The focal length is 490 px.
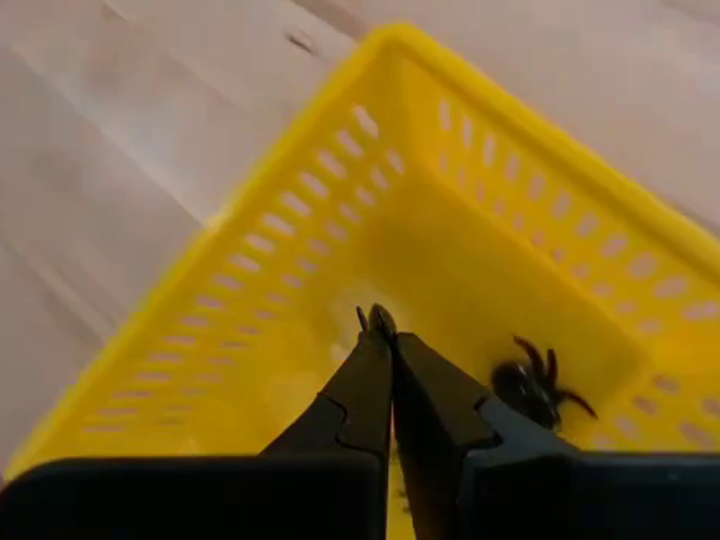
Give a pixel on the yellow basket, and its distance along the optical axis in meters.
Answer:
(581,240), 0.115 meters

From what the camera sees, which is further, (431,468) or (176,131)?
(176,131)

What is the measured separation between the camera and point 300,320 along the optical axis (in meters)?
0.161

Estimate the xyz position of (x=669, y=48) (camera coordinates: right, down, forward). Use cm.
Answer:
(9.2, -6.6, 14.4)

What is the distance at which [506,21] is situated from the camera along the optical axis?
159 mm

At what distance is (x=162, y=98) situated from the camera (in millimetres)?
195

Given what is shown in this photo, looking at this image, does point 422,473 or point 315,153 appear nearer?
point 422,473

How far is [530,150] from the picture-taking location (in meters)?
0.101

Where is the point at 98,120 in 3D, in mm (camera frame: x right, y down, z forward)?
(-111, -64, 203)

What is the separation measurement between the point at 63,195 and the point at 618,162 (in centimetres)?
21.1

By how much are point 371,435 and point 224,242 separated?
70 millimetres

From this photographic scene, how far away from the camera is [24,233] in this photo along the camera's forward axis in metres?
0.207

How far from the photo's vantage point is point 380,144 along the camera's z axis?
0.433 ft

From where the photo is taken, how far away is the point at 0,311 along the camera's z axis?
20.5cm

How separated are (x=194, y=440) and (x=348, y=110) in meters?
0.123

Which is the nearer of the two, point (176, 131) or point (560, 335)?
point (560, 335)

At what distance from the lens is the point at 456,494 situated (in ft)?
0.203

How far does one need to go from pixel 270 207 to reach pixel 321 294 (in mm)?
48

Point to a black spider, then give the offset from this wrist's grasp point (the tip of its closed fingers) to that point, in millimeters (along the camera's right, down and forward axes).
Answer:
[537,387], offset (41, 14, 27)
